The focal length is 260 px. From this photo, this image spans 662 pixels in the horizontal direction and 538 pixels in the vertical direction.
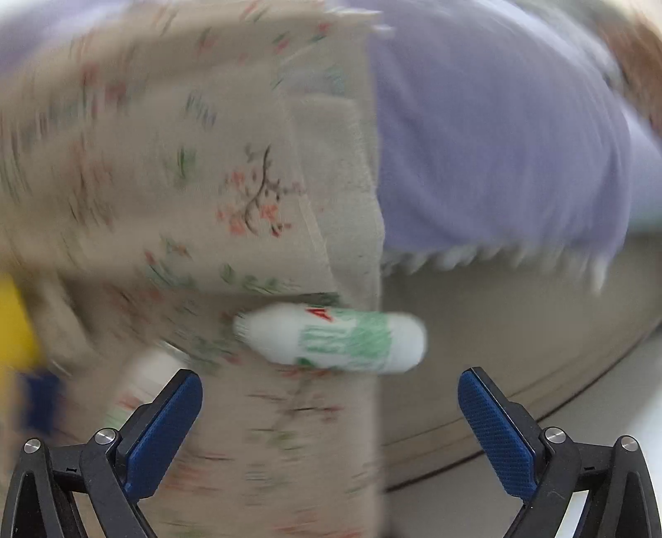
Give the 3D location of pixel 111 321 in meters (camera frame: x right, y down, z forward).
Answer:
(-0.161, 0.032, 0.149)

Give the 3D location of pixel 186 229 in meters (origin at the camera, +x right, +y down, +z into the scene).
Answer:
(-0.073, -0.024, 0.121)

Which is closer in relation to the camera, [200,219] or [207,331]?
[200,219]

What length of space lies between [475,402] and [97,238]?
213 millimetres

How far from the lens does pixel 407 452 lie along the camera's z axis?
0.557 feet

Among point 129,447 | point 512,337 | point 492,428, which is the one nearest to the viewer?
point 129,447

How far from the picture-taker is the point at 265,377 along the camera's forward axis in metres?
0.159

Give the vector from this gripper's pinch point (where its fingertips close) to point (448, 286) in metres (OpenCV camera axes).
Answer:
(0.099, -0.028, 0.097)

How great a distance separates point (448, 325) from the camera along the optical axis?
8.40 inches

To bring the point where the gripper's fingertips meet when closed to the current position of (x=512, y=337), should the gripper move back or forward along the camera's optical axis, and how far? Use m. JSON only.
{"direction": "forward", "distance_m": 0.090}

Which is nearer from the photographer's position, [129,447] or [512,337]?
[129,447]

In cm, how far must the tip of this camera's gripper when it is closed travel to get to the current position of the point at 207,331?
8.8

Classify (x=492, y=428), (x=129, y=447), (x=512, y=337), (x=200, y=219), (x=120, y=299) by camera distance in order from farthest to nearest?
(x=512, y=337)
(x=120, y=299)
(x=200, y=219)
(x=492, y=428)
(x=129, y=447)

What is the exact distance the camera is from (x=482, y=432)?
7.5cm

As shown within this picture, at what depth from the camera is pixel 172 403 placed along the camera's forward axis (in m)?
0.075

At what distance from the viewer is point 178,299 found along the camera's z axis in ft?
0.534

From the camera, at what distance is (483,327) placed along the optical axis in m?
0.218

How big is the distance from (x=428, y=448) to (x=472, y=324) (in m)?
0.112

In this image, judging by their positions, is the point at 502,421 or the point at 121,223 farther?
the point at 121,223

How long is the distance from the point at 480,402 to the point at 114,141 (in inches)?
8.48

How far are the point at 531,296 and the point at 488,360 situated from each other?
9.7 cm

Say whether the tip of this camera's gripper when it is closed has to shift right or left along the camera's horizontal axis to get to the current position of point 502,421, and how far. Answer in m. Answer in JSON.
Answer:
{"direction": "right", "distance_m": 0.051}

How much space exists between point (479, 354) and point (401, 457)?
10.9 cm

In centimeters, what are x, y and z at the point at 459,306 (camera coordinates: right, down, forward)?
(10.8, 2.5, 22.2)

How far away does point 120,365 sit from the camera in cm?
14.0

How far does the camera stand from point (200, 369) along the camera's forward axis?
0.502 feet

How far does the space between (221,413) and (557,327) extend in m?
0.334
